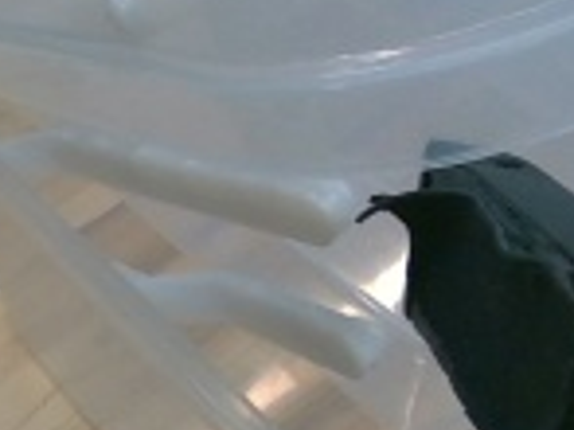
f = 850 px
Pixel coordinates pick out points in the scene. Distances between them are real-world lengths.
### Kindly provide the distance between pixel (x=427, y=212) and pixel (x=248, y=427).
2.4 inches

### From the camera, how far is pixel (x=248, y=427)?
5.9 inches

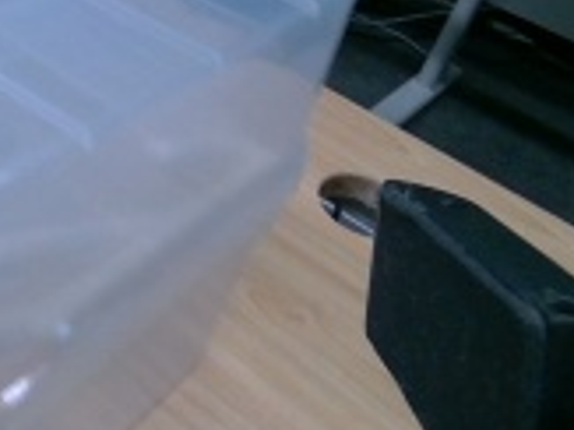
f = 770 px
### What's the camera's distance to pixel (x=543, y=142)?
71.0 inches

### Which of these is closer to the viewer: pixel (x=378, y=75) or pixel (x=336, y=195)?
pixel (x=336, y=195)

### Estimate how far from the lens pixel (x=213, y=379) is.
12.7 inches

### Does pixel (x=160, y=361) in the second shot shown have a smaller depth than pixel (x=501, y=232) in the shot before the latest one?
no

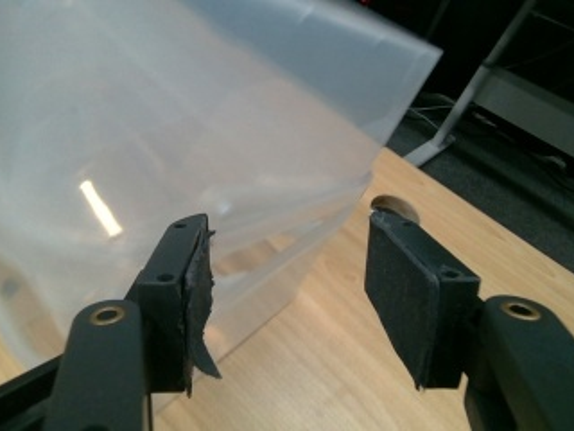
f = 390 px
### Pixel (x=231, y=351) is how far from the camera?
9.8 inches

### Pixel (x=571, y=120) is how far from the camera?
54.4 inches

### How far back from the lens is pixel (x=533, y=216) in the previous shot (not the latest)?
18.7 inches

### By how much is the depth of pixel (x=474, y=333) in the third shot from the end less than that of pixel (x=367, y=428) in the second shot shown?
9.2 inches

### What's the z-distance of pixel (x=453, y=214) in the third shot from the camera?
15.7 inches

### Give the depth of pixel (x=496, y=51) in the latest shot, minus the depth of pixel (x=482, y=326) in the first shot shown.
49.6 inches

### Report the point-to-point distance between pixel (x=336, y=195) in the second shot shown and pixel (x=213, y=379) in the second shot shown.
5.8 inches

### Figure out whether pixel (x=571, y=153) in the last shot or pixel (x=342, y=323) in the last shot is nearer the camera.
pixel (x=342, y=323) in the last shot

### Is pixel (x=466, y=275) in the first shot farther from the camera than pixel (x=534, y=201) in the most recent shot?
no

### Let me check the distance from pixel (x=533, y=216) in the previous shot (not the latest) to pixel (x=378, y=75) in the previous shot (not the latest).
53.9 inches

